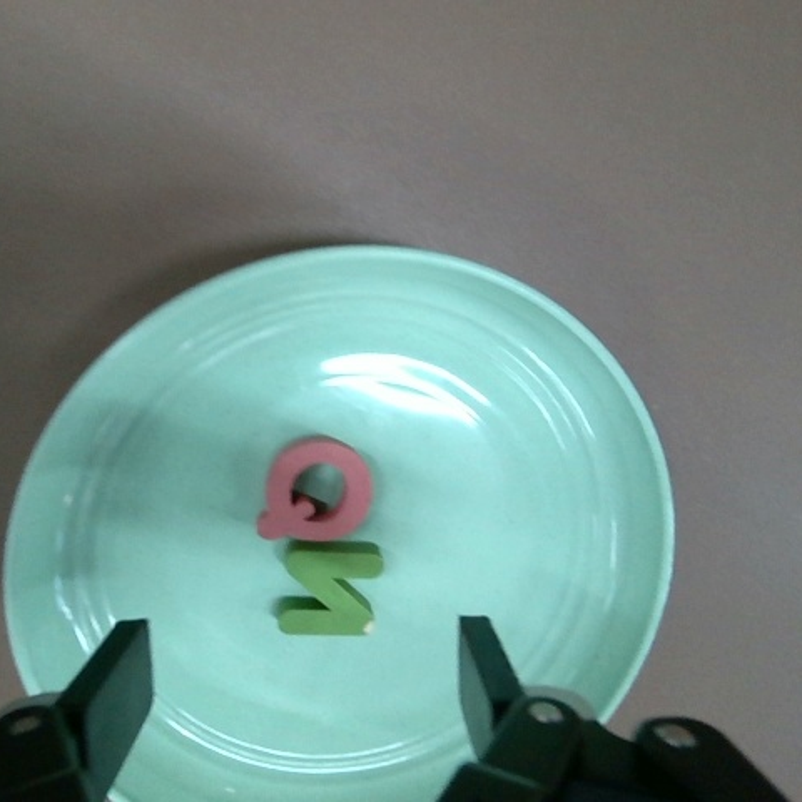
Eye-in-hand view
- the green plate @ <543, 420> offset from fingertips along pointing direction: 4.2 cm
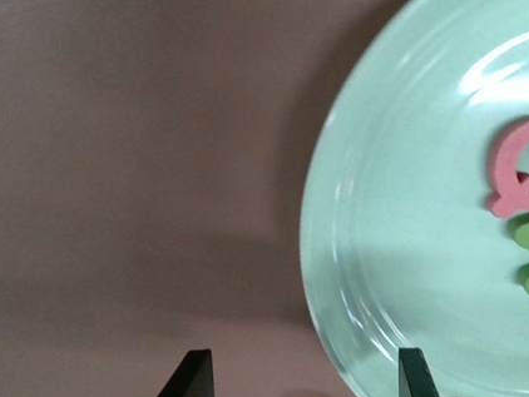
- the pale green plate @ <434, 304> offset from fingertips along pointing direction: 1.8 cm
